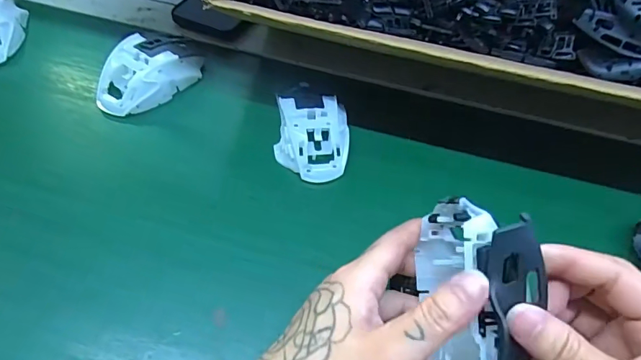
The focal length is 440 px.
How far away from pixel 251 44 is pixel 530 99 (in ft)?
1.03

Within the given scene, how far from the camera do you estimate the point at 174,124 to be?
0.43 m

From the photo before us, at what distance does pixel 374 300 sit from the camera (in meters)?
0.23

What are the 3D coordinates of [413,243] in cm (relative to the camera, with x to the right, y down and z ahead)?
(5.6, 3.8, 26.4)

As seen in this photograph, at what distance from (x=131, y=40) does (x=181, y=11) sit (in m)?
0.09

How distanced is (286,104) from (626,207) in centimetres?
30.9

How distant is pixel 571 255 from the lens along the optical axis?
0.22 metres

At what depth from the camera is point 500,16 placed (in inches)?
14.72

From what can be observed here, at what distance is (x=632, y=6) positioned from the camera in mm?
389

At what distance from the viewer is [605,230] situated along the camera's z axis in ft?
1.18

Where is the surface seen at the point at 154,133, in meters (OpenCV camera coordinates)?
(-0.157, -0.044, 0.417)

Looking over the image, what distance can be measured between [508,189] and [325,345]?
0.26 metres

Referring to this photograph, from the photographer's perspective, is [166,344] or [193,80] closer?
[166,344]

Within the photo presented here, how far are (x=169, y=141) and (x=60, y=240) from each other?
12.6 centimetres

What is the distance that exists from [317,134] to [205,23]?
0.20m

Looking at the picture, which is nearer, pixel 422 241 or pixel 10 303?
pixel 422 241

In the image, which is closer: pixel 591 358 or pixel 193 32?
pixel 591 358

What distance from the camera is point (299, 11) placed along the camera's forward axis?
1.181 ft

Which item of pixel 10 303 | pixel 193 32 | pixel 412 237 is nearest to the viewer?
pixel 412 237

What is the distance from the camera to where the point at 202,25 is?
477 mm

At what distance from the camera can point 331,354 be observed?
0.671 feet

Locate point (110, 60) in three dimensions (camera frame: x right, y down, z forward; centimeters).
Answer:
(-19.8, -11.2, 41.3)

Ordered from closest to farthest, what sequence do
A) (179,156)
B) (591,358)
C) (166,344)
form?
(591,358), (166,344), (179,156)
